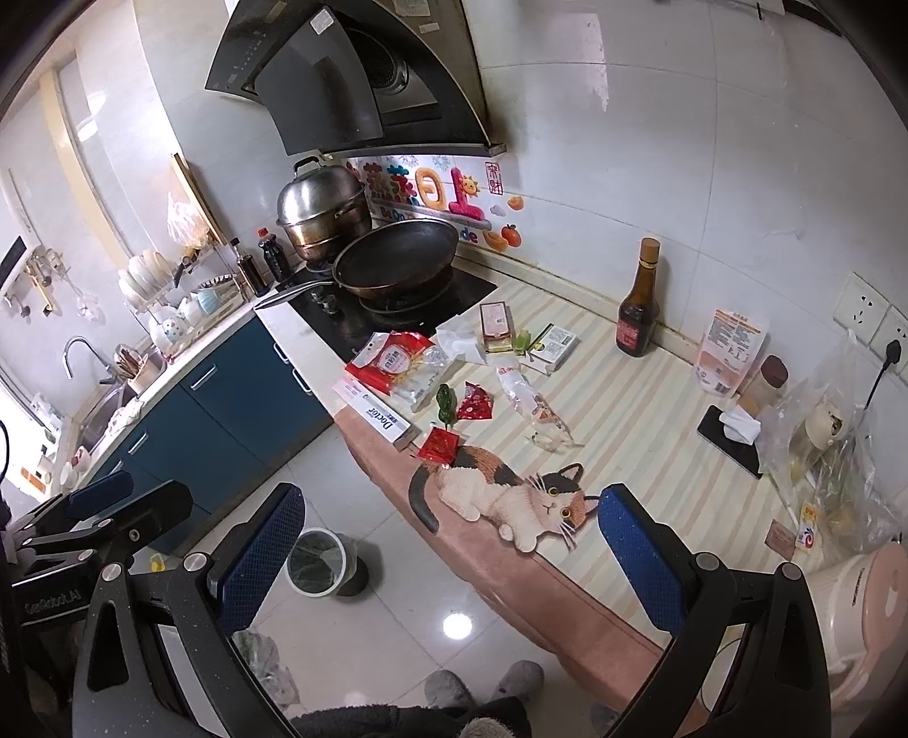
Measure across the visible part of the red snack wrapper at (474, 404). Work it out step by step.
Physical span ≈ 6.5 cm
Edges: (474, 384), (474, 419)
Span in pixels = 419 - 384 = 35 px
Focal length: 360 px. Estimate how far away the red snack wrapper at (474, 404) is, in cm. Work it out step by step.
Distance from the camera = focal length × physical span / span in pixels = 360 × 6.5 / 35 = 66.9 cm
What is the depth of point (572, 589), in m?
0.41
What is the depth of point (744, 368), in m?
0.44
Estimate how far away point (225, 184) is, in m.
0.86
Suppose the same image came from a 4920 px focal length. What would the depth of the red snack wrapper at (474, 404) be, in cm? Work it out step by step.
Distance from the camera = focal length × physical span / span in pixels = 4920 × 6.5 / 35 = 913.7 cm
